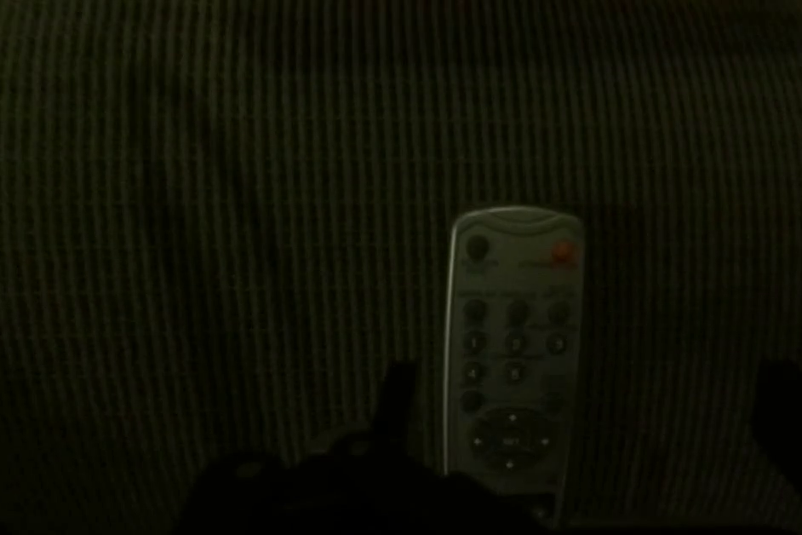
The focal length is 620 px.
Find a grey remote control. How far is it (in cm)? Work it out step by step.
Position in the image: (517, 244)
Edges: (446, 356), (578, 364)
Span in pixels = sqrt((578 - 446)^2 + (364 - 356)^2) = 132 px
Real span ≈ 4.4 cm
Depth = focal length * real span / span in pixels = 620 * 4.4 / 132 = 20.7 cm
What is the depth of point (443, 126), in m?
0.208
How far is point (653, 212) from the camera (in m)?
0.213
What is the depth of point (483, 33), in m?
0.222
